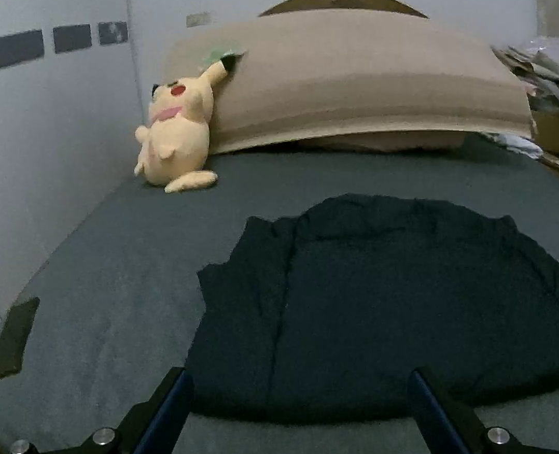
**How far into the scene is the grey bed sheet at [101, 293], counting from the camera? Use a full sentence.**
The grey bed sheet at [101, 293] sits 0.425 m from the camera.

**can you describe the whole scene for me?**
a wide grey surface that looks like a bed has a dark, loosely spread cloth in the middle. at the back, a yellow pikachu plush leans by a long beige padded object, with pale walls behind. dark gripper parts poke in along the bottom edge.

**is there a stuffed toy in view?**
yes, there's one sitting towards the back on the left.

**What's the z-distance of the long beige pillow at [350, 81] from the camera? Use a full sentence.**
The image puts the long beige pillow at [350, 81] at a depth of 0.771 m.

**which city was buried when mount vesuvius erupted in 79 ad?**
pompeii was buried, along with nearby towns like herculaneum.

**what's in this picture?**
a dark piece of fabric lies on a grey bed-like surface, with a yellow plush toy and a long beige cushion-like thing behind it.

**Of the yellow plush toy at [176, 136] and the dark navy garment at [402, 304], which one is farther from the camera? Use a full sentence.**
Out of the dark navy garment at [402, 304] and the yellow plush toy at [176, 136], the one further from the camera is the yellow plush toy.

